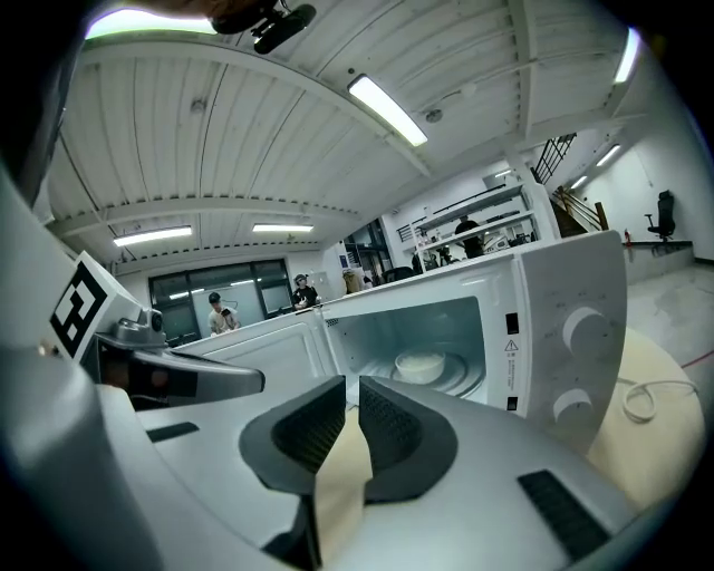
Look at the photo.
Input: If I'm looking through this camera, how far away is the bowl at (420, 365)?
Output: Roughly 29.5 cm
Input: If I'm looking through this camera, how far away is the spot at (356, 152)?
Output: Roughly 199.6 cm
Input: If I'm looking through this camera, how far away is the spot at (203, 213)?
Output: Roughly 213.9 cm
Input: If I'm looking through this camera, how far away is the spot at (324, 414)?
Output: Roughly 8.1 cm
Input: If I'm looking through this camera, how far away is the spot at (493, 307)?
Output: Roughly 14.3 cm
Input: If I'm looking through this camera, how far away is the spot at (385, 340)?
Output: Roughly 50.6 cm
